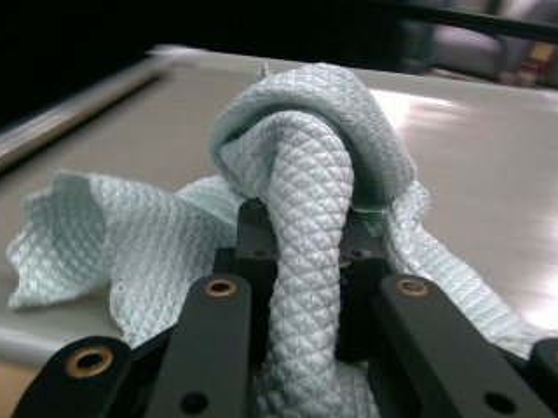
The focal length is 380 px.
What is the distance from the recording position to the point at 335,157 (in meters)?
0.09

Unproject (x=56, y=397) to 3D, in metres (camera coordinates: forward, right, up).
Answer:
(0.050, -0.030, -0.026)

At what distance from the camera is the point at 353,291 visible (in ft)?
0.26

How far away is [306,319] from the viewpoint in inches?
2.89

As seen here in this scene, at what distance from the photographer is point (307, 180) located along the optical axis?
0.275ft

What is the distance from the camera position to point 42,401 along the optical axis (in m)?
0.05

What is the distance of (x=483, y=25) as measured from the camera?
1358 mm

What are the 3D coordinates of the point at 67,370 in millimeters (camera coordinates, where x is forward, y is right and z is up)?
(54, -31, -24)

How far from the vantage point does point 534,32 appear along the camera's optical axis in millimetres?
1286

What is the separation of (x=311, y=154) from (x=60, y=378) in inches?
2.45

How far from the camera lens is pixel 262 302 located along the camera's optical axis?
0.254 ft

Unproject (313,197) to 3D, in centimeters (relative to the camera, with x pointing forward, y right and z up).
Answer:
(8.3, 0.7, 0.2)

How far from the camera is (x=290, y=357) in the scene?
72mm
